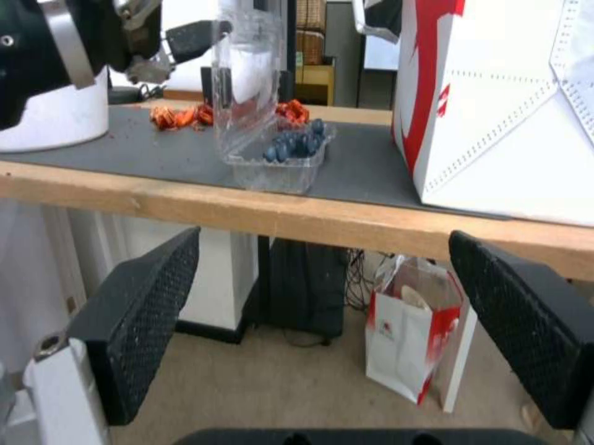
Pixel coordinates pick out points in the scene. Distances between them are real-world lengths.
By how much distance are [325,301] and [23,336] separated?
1.163 meters

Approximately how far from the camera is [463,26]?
253mm

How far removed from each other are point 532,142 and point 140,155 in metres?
0.464

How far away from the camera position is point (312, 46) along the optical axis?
2.651 m

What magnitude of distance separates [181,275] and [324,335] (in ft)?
4.017

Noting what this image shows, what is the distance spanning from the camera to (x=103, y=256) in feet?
4.002

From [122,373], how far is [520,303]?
0.107 meters

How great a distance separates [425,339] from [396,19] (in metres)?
0.937

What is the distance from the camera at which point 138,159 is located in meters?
0.403

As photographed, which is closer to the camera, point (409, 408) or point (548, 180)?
point (548, 180)

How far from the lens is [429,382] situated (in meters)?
1.104

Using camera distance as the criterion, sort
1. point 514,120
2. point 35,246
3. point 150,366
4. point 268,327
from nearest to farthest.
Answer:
1. point 150,366
2. point 514,120
3. point 35,246
4. point 268,327

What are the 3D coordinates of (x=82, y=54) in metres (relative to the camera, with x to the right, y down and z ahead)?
(-0.128, -0.078, 0.175)

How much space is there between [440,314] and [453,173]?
0.800 meters

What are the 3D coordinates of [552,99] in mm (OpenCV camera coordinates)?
(222, -85, 259)

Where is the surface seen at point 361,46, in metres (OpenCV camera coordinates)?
(0.539, -1.171, 2.542)

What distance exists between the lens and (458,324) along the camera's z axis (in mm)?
995

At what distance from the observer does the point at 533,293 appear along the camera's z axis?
3.27 inches

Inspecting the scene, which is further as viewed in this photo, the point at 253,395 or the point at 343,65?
the point at 343,65

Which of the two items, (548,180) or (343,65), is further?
(343,65)

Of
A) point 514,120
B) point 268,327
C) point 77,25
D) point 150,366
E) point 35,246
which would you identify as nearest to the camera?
point 150,366

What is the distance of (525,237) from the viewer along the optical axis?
0.265 meters

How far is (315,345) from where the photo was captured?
4.214 ft
